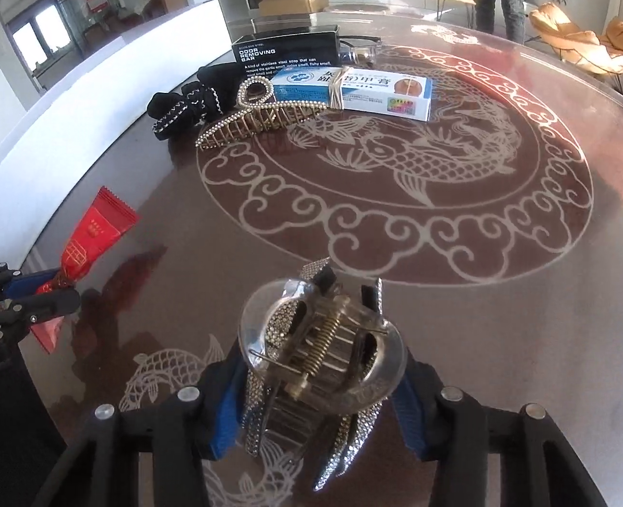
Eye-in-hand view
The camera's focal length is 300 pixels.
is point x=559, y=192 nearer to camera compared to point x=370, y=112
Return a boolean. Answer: True
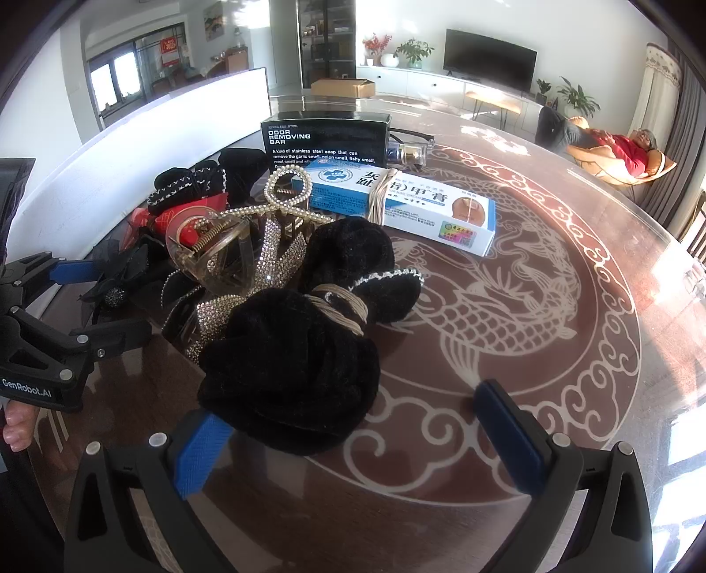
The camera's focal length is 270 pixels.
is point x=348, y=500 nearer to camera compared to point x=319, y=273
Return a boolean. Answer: True
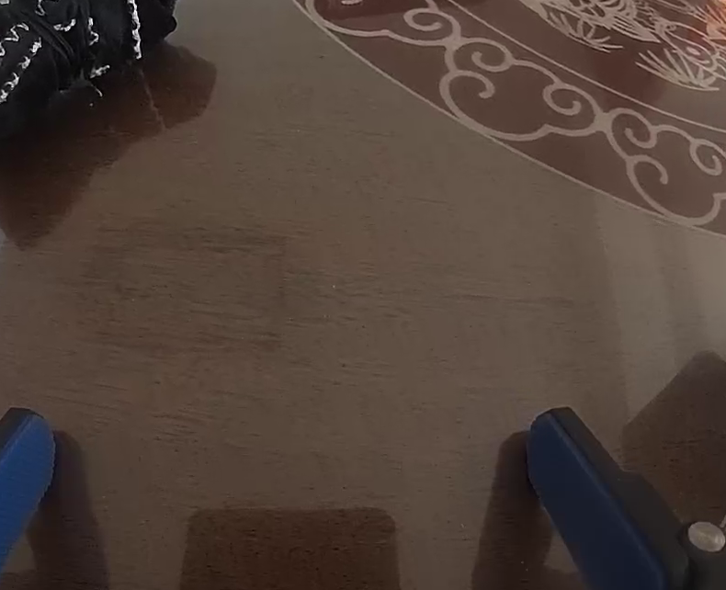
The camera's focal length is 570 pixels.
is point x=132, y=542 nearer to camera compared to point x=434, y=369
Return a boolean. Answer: True
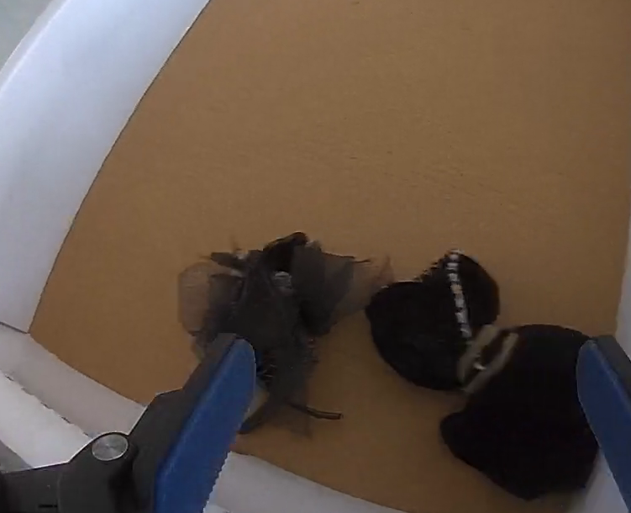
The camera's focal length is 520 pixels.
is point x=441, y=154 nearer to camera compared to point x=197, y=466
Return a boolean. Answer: False
